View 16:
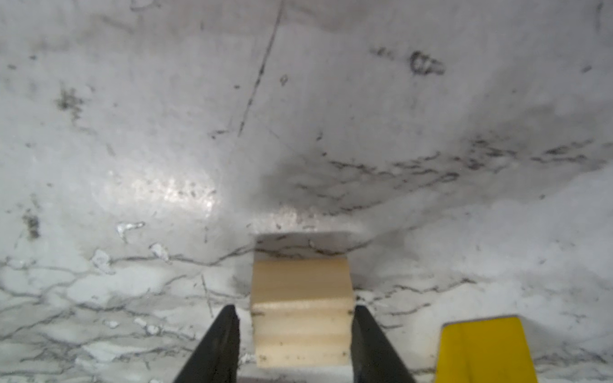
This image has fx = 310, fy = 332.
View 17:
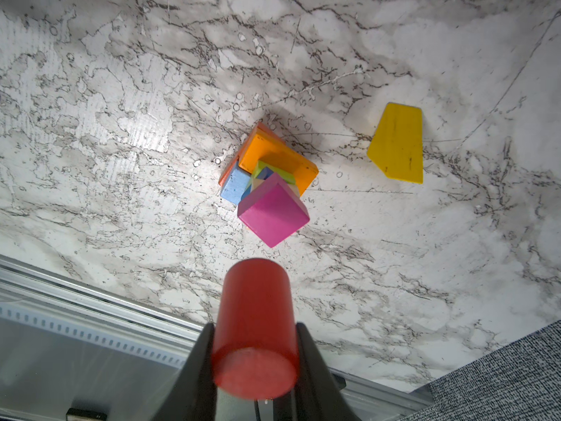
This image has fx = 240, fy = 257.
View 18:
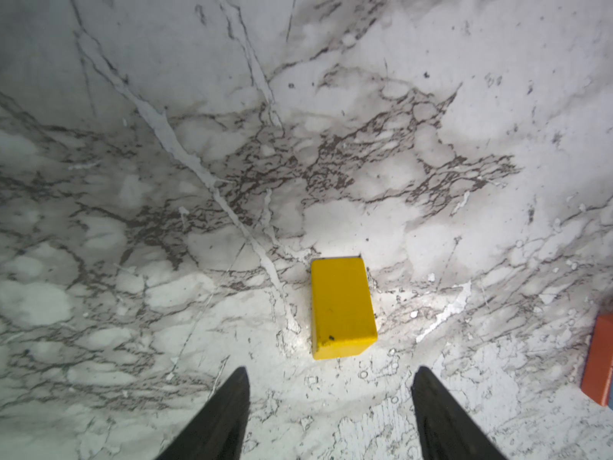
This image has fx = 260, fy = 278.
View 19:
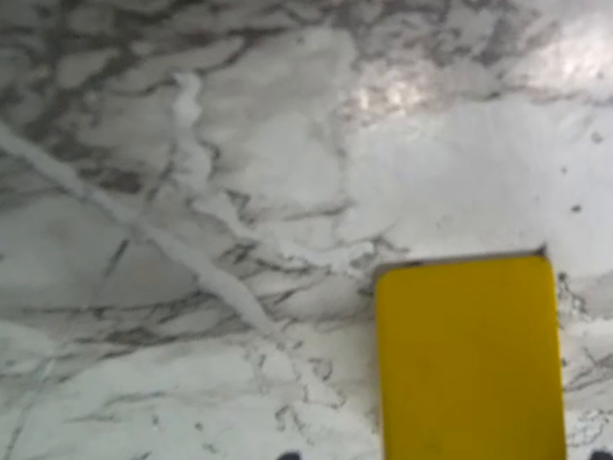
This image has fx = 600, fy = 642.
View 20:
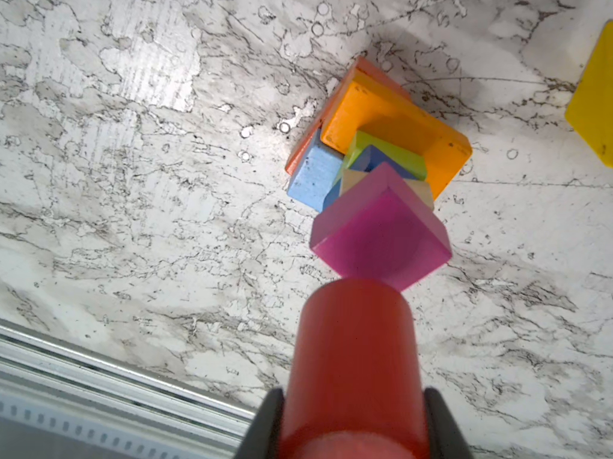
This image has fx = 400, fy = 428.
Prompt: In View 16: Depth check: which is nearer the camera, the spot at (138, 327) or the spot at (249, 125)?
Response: the spot at (249, 125)

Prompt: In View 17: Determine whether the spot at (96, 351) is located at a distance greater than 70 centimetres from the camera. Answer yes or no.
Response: no

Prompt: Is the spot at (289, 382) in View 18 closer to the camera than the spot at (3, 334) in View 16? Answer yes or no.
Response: no

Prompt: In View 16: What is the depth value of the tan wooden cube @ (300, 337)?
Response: approximately 9.5 centimetres

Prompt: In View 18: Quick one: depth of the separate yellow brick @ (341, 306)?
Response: approximately 12.5 centimetres

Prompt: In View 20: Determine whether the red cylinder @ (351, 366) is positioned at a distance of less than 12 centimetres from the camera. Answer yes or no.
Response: yes

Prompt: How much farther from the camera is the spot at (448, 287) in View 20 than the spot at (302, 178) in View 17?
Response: 5.4 centimetres

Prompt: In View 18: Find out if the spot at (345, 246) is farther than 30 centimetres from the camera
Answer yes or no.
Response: no

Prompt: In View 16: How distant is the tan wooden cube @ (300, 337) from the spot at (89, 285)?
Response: approximately 7.1 centimetres

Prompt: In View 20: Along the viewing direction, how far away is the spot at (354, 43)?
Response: approximately 16.5 centimetres

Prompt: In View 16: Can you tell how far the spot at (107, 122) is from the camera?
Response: approximately 7.3 centimetres

